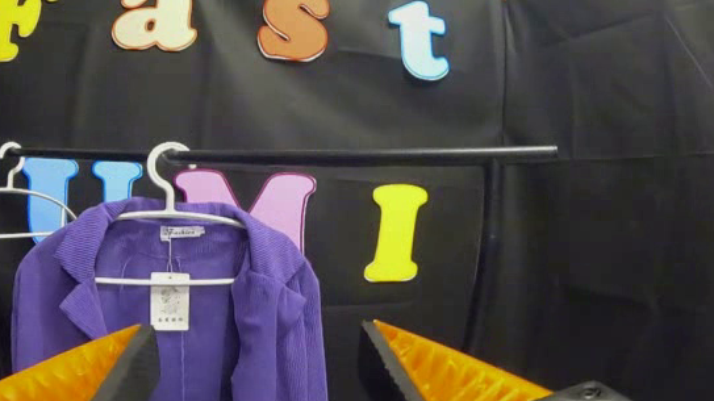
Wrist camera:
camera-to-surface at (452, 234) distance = 47 inches
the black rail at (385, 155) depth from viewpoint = 15 inches
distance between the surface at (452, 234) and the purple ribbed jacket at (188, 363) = 34 inches
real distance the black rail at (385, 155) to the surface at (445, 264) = 34 inches
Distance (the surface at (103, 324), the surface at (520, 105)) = 49 inches
